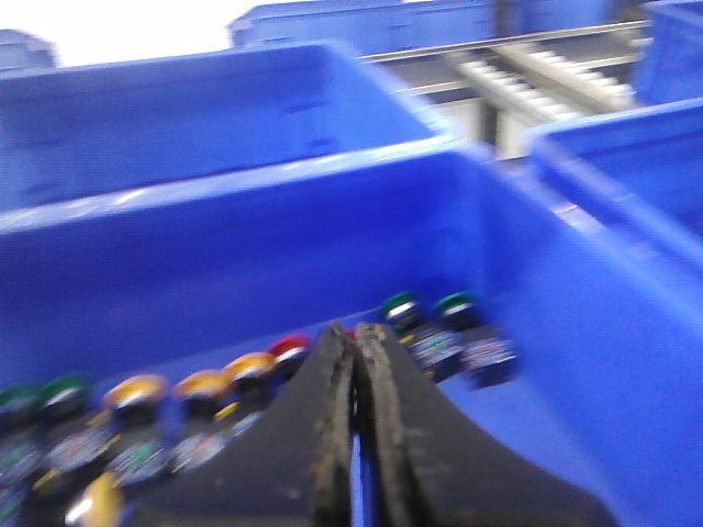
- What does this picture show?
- A dark gripper reaches into a blue bin holding a row of small dark items with green, orange and red round tops, with more blue bins behind.
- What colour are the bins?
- Blue
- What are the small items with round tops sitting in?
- An open plastic-looking bin
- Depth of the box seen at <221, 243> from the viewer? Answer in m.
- It's 0.388 m away.
